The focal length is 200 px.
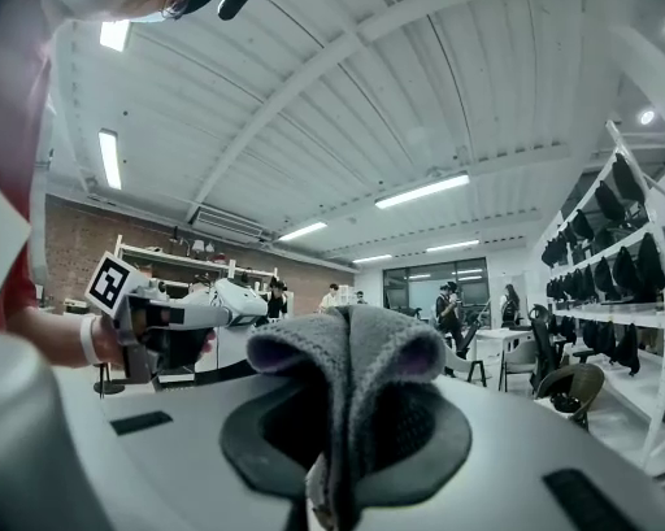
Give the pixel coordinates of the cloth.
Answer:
(379, 352)

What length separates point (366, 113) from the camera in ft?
5.04

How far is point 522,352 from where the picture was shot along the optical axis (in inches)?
53.28

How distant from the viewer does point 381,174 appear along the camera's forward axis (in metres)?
2.42

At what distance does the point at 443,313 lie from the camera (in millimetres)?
2846

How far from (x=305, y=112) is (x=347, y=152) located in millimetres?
681

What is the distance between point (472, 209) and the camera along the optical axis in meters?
3.01

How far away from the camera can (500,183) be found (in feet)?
7.06

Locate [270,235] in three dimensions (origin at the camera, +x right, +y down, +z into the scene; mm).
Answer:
(-1484, -712, 4605)

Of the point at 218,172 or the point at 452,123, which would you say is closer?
the point at 452,123

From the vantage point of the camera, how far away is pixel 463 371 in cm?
156.6

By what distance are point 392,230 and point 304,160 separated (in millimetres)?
2705

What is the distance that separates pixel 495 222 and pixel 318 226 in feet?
11.52

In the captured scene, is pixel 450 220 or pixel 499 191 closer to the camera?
pixel 499 191

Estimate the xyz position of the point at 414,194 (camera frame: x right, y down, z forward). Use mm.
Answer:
(982, -869, 2146)

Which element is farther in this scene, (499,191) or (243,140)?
(499,191)

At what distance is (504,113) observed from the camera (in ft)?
3.76

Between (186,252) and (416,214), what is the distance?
14.317 ft
